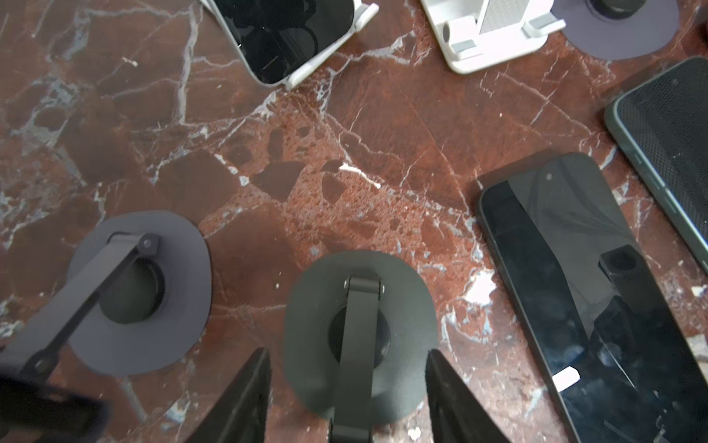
pixel of the dark stand ... column 361, row 336
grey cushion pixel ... Grey cushion not visible
the point at column 409, row 372 distance from viewpoint ... 133 millimeters
